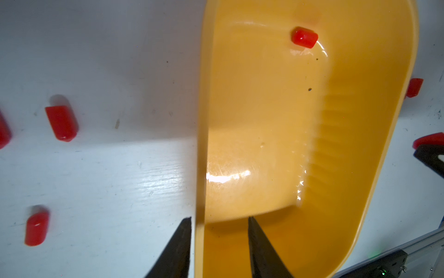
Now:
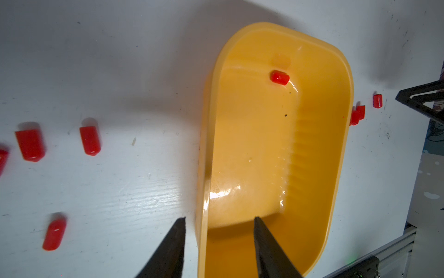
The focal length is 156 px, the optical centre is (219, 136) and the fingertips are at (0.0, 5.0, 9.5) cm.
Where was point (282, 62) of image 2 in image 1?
[309, 14]
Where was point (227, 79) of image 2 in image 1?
[232, 41]
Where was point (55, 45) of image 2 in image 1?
out of view
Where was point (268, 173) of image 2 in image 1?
[284, 160]
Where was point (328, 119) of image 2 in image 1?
[370, 93]
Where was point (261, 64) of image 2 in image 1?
[281, 18]
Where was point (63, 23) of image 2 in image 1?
out of view
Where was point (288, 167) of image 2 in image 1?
[309, 153]
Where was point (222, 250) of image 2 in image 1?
[228, 245]
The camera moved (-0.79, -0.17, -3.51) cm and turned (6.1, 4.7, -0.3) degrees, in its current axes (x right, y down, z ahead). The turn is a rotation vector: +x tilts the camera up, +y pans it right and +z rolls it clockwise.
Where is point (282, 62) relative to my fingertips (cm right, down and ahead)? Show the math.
Same point in image 1: (309, 14)
Lens distortion: small
Corrected for the turn = (309, 14) rotated by (-6.1, -4.7, 0.3) degrees = (288, 43)
Disparity in y = 43 - 62 = -19 px
Pixels from centre = 43 - 136 = -93 px
Depth = (focal length × move down - pixels from centre × move ahead) / disparity = (156 × (-0.17) - (-93) × (-3.51)) / (-19) = (-26.52 - 326.43) / (-19) = -352.95 / (-19) = 18.6 cm
Right of the camera ≈ 7.5 cm
Down from the camera ≈ -8.2 cm
Offset = (right, down, depth) - fingertips = (7.5, -8.2, 18.6) - (0.0, 5.0, 9.5) = (7.5, -13.2, 9.1) cm
Would the fingertips close on that exact spot? no
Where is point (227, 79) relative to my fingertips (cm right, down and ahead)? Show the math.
Same point in image 1: (232, 41)
Lens distortion: small
Corrected for the turn = (232, 41) rotated by (-6.1, -4.7, 0.3) degrees = (219, 63)
Disparity in y = 63 - 79 = -16 px
Pixels from centre = 63 - 136 = -73 px
Depth = (focal length × move down - pixels from centre × move ahead) / disparity = (156 × (-0.17) - (-73) × (-3.51)) / (-16) = (-26.52 - 256.23) / (-16) = -282.75 / (-16) = 17.7 cm
Right of the camera ≈ 0.8 cm
Down from the camera ≈ -6.0 cm
Offset = (right, down, depth) - fingertips = (0.8, -6.0, 17.7) - (0.0, 5.0, 9.5) = (0.8, -11.0, 8.2) cm
Would the fingertips close on that exact spot? no
